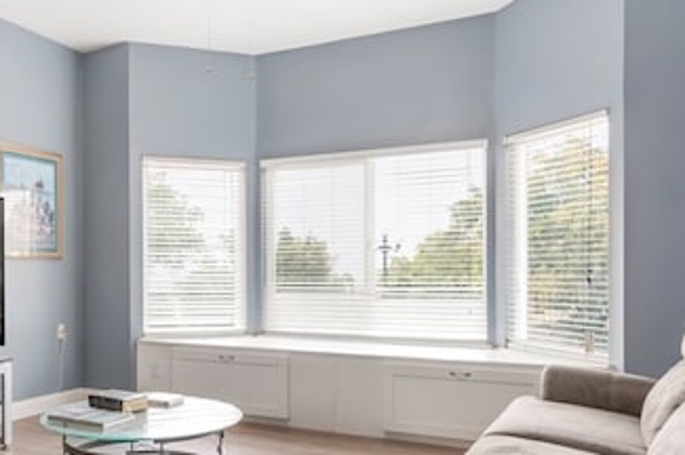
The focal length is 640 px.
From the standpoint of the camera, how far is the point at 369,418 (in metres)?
4.37

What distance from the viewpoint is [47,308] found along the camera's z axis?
15.3 feet

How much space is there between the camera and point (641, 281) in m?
3.83

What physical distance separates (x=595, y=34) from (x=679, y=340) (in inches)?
69.7

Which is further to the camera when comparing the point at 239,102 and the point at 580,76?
the point at 239,102

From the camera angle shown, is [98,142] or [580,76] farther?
[98,142]

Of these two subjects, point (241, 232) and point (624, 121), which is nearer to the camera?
point (624, 121)

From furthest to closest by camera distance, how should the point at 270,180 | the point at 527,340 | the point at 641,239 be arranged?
the point at 270,180 > the point at 527,340 > the point at 641,239

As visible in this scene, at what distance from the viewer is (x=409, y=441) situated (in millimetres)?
4304

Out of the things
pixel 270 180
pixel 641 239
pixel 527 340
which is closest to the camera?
pixel 641 239

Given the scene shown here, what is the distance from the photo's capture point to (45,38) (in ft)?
15.9

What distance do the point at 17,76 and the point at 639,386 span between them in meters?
4.41

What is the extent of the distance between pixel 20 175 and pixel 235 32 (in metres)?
1.94

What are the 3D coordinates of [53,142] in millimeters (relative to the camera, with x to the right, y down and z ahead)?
(-2286, -681, 4859)

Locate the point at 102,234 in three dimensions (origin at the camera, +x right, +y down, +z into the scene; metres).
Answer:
(-1.98, 0.06, 5.05)

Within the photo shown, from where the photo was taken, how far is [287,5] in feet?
14.9

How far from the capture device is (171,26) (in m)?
4.80

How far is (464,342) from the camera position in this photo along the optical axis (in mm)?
4825

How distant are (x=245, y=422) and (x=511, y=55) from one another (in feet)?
10.4

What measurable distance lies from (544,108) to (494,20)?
858 millimetres

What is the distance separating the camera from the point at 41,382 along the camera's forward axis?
4.54 metres

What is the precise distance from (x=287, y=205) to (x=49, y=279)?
2008mm

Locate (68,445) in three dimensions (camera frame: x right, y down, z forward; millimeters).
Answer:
(-1203, 958, 2590)
